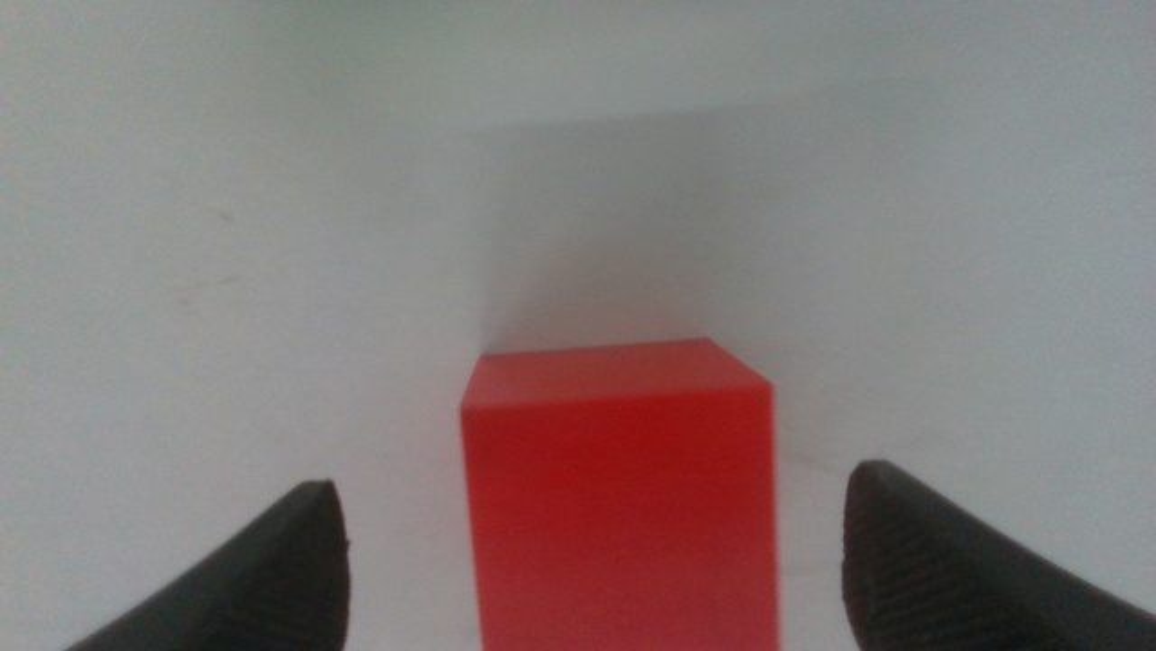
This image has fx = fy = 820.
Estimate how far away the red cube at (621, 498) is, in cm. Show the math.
Physical span ≈ 5.1 cm
Edges: (471, 503), (772, 494)
Apparent span = √((772 − 471)² + (503 − 494)²) = 301 px
Depth = focal length × physical span / apparent span = 820 × 5.1 / 301 = 13.9 cm
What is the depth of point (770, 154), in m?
0.169
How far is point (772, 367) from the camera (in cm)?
17.5
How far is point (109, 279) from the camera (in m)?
0.161
